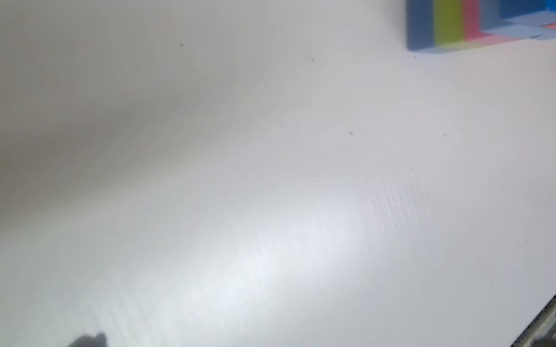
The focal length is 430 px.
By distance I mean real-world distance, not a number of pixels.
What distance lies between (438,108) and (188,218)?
165mm

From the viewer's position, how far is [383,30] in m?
0.233

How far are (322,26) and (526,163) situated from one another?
203 millimetres

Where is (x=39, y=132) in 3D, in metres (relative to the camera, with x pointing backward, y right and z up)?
(-0.162, -0.085, 0.015)

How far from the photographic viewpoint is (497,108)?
28.8 centimetres

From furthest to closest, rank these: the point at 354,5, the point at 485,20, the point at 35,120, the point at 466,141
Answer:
the point at 466,141 > the point at 354,5 > the point at 485,20 > the point at 35,120

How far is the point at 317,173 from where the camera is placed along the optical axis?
0.724ft

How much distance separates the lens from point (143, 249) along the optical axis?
0.184m

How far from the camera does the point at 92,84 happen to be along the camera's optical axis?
0.551 feet

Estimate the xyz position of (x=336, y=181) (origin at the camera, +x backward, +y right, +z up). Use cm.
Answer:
(-22.7, 3.2, -0.3)

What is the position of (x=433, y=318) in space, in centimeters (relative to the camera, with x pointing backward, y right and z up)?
(-27.1, 9.8, -8.3)

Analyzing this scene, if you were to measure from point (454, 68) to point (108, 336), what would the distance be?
233mm

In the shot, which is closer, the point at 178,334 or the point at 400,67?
the point at 178,334

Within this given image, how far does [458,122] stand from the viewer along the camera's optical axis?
269 millimetres

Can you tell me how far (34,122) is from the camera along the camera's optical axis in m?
0.161

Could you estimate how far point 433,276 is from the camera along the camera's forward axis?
10.56 inches

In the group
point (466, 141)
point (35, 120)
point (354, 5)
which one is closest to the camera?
point (35, 120)

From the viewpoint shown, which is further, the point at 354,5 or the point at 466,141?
the point at 466,141

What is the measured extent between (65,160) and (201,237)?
0.202 feet

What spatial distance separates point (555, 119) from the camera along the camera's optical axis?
1.066ft

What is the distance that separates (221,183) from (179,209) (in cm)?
2.1

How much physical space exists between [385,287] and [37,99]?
193mm

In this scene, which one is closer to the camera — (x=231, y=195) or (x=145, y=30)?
(x=145, y=30)
